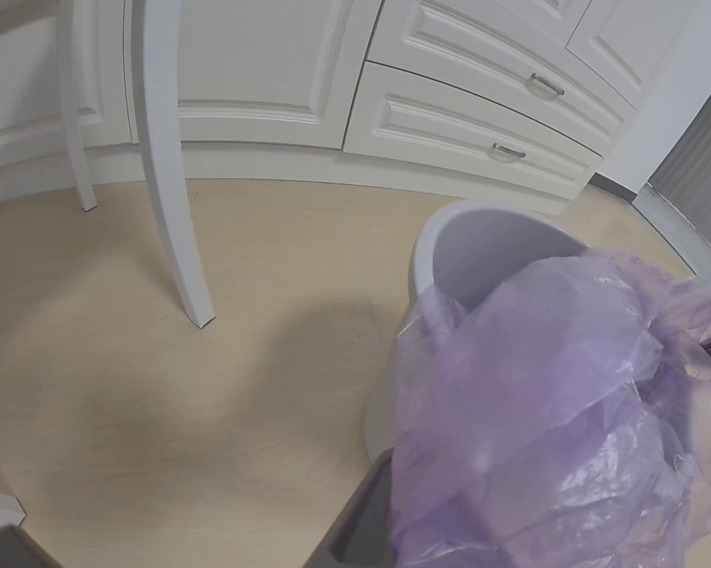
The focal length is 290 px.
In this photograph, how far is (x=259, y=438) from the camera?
10.86 inches

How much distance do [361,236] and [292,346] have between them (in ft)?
0.83

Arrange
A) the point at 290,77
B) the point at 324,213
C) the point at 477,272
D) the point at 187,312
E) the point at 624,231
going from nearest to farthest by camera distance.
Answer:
the point at 477,272 < the point at 187,312 < the point at 290,77 < the point at 324,213 < the point at 624,231

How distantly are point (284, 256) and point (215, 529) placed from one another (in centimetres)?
36.7

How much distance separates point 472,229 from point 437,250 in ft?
0.17

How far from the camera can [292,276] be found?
1.425 feet

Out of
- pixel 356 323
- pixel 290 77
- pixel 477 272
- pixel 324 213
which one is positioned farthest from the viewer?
pixel 324 213

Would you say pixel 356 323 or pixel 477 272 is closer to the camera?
pixel 477 272

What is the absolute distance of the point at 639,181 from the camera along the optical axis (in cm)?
150.2

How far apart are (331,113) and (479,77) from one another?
0.980ft

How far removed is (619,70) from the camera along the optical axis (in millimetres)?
444

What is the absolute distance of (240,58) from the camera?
0.40 meters

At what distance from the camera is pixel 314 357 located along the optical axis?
1.160 ft

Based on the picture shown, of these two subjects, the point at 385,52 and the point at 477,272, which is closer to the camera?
the point at 477,272

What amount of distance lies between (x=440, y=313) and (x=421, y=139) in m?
0.57

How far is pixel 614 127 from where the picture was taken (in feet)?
1.89

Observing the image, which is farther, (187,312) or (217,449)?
(187,312)

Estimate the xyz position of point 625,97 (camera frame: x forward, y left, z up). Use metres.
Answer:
(0.498, -0.699, 0.537)

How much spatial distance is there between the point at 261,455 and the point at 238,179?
520 millimetres

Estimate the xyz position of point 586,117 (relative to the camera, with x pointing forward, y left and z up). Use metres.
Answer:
(0.554, -0.582, 0.457)

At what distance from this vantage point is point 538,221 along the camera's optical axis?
0.710 ft

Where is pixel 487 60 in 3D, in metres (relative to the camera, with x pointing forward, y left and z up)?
(0.444, -0.233, 0.440)

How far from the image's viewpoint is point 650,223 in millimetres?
1506
